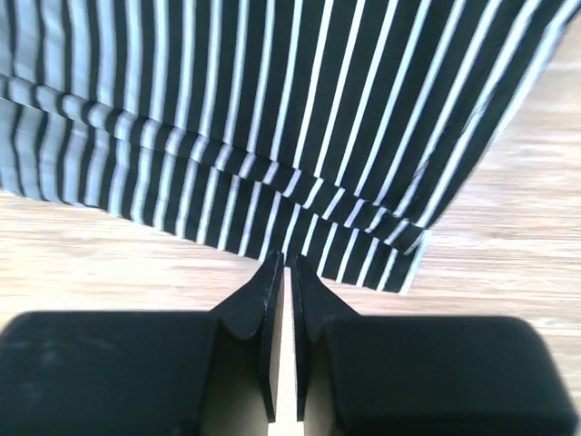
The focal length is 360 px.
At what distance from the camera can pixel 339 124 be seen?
146 millimetres

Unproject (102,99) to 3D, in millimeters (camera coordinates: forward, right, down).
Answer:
(148, -80, -50)

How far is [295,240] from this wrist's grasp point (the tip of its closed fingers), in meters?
0.02

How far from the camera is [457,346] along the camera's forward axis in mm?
33

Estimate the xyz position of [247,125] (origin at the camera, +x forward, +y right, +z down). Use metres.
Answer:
(0.150, -0.019, -0.039)

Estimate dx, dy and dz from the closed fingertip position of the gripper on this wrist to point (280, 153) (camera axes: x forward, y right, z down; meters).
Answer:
(0.005, -0.002, -0.046)

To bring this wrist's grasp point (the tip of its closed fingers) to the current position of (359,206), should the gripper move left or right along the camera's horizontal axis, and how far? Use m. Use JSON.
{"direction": "right", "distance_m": 0.033}

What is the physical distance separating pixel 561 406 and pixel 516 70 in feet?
0.46

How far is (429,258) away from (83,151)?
170 mm

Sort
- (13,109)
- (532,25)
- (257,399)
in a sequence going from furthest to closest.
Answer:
1. (13,109)
2. (532,25)
3. (257,399)

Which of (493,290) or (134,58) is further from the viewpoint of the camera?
(493,290)

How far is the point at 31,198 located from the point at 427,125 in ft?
0.59

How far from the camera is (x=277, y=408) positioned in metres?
0.22

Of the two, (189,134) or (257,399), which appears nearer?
(257,399)

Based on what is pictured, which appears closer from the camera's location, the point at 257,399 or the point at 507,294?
the point at 257,399

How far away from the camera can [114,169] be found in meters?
0.16

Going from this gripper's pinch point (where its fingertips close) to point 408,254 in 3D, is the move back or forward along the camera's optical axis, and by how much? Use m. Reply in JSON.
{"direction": "forward", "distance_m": 0.022}

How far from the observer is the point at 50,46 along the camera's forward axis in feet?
0.46

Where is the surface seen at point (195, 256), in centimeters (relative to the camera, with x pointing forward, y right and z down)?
(18.1, -4.9, 2.0)

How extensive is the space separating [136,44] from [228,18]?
0.125ft

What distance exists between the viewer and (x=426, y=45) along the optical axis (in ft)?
0.43

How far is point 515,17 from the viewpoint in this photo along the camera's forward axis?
125mm

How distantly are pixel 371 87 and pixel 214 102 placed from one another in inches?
2.52

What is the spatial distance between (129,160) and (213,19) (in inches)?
2.79

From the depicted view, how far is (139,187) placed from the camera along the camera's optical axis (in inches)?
6.48

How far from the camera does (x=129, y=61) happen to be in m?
0.14

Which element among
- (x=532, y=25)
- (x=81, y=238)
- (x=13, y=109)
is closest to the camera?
(x=532, y=25)
